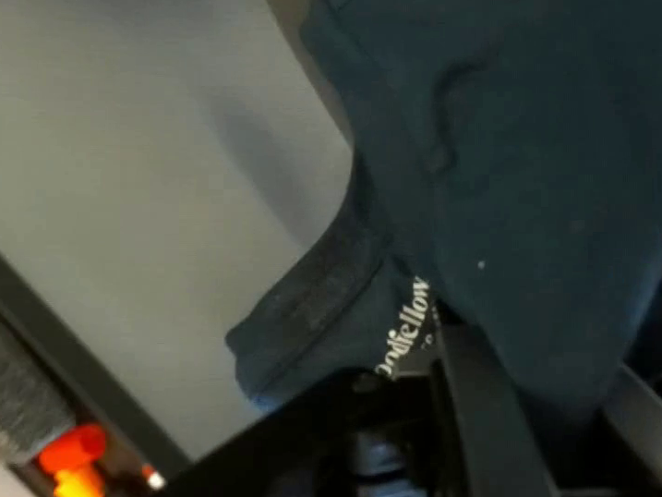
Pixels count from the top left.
Is the surface at column 65, row 25 less than 400 mm out from the lens? (yes/no)
No
Is the surface at column 14, row 344 in front of the surface at column 5, row 71, as seen from the camera? (yes/no)
Yes
Estimate the distance from the camera to the surface at column 7, row 199.
422 mm
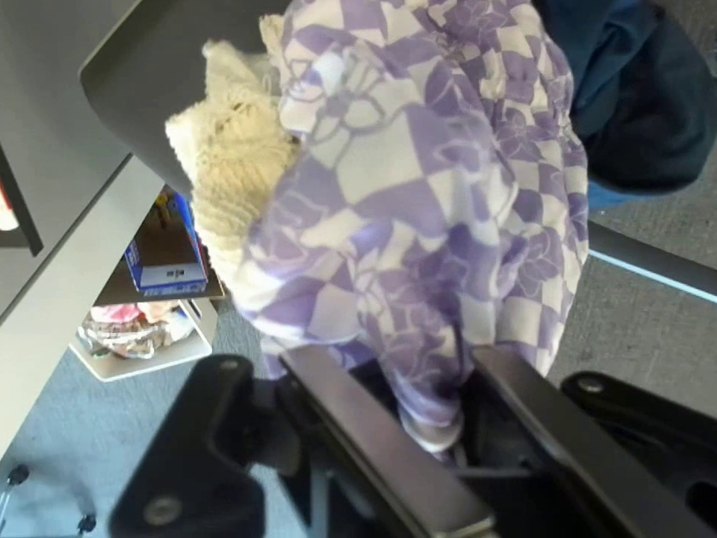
Is the surface at column 697, row 394 less than 4000 mm out from the lens? (yes/no)
Yes
Is the surface at column 119, row 480 in front of the surface at column 33, row 229, as seen from the camera? (yes/no)
No
Estimate the distance from the camera to the surface at column 601, row 348.
1744 mm
